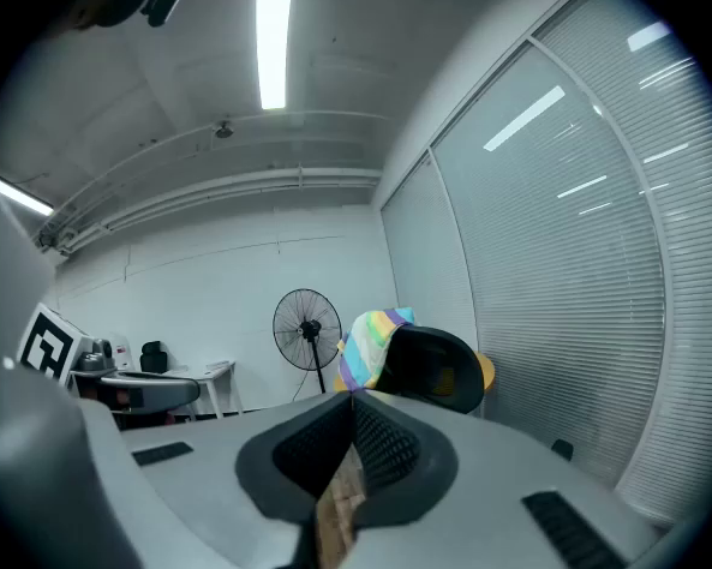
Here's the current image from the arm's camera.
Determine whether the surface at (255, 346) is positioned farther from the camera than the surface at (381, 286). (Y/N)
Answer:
N
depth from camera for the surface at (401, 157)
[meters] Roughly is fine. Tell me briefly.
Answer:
About 1.7 m from the camera.
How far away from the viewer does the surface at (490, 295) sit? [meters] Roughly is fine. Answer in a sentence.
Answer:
The surface at (490, 295) sits about 1.0 m away.
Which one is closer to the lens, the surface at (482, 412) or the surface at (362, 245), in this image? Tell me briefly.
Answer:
the surface at (482, 412)
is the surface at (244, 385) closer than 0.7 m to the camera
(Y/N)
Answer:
N
